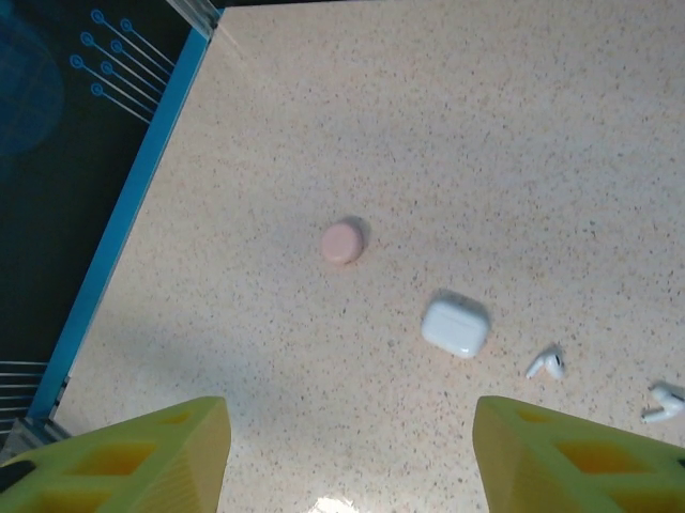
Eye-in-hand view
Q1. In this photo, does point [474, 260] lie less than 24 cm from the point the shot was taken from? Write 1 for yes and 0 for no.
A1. 0

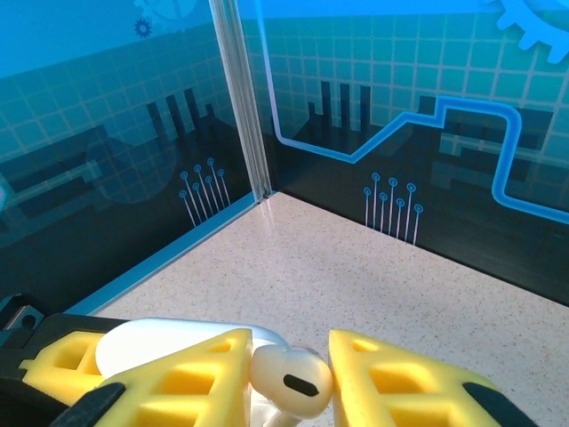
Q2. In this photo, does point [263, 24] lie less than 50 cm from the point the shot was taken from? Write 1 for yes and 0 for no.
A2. 0

